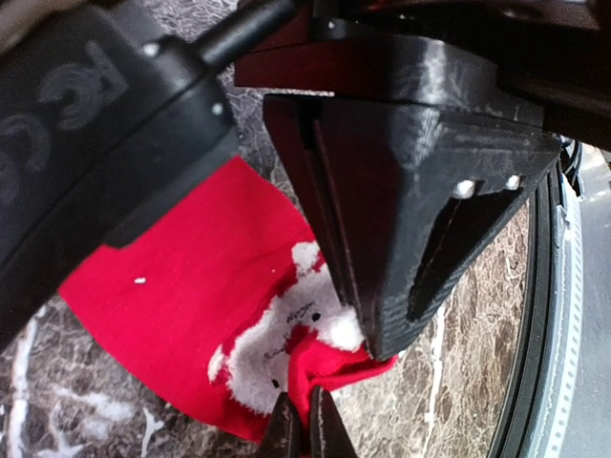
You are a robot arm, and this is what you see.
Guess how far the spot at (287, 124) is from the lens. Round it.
7 centimetres
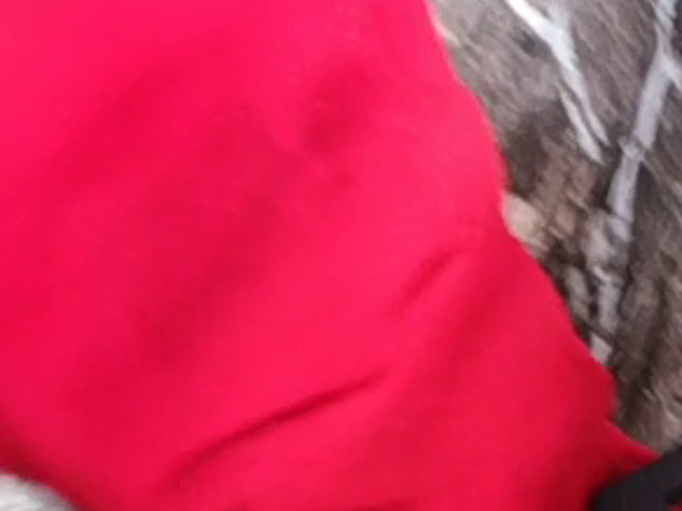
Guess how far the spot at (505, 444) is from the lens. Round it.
12 centimetres
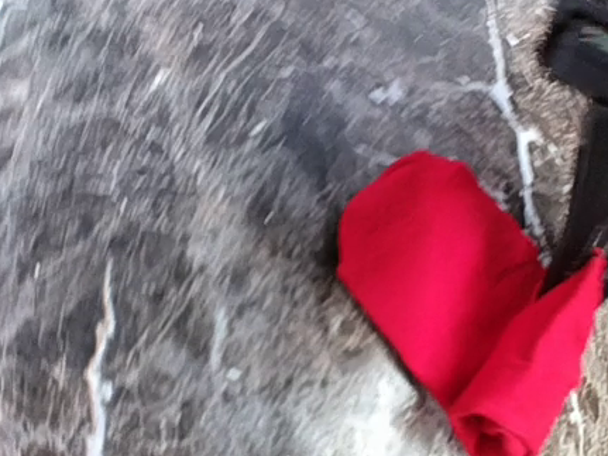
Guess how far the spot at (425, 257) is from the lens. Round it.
15 centimetres
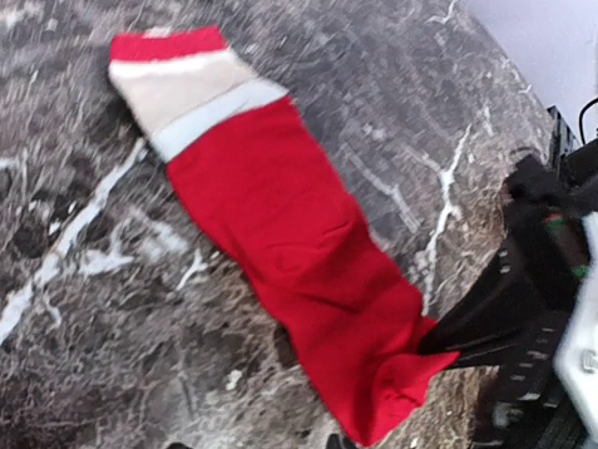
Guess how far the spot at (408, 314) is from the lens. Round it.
21 centimetres
